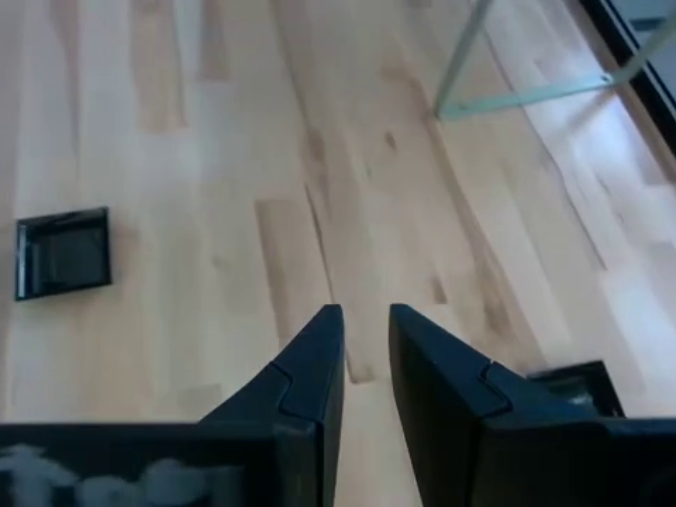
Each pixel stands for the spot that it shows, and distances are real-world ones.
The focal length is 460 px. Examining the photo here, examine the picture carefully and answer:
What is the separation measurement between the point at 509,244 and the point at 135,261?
11.55 inches

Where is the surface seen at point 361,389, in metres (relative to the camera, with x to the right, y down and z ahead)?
(0.016, 0.094, 0.316)

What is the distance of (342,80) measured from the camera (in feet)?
1.409

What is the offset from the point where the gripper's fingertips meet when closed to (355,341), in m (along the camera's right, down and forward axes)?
(0.003, 0.045, 0.220)

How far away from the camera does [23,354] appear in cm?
29.8

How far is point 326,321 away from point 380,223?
0.283 meters

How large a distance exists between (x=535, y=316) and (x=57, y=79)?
447 millimetres

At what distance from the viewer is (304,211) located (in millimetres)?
368

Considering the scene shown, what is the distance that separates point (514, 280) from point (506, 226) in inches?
1.94

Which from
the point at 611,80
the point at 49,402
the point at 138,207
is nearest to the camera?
the point at 49,402

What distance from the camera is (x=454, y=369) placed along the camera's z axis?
2.84 inches

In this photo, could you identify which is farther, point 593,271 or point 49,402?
point 593,271

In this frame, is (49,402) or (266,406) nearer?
(266,406)

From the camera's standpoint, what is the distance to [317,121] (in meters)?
0.406

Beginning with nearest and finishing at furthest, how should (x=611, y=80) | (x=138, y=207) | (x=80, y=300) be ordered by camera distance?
(x=80, y=300)
(x=138, y=207)
(x=611, y=80)

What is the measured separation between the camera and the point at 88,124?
0.376 m

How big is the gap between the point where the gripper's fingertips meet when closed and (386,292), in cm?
24.1

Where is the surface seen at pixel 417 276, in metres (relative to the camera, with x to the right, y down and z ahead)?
(0.062, 0.018, 0.357)

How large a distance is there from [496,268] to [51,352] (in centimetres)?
33.0

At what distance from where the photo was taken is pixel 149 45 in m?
0.418

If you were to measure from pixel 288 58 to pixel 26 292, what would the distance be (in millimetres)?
297

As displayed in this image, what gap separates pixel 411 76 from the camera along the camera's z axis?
44.3cm

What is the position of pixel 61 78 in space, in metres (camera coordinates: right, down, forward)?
(-0.241, -0.153, 0.391)

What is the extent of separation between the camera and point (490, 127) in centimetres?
42.8

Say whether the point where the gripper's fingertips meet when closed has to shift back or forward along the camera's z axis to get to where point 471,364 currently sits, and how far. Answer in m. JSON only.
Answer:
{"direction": "back", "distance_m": 0.035}

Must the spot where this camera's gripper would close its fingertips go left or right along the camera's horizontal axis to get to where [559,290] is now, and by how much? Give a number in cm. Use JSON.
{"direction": "right", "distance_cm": 16.8}
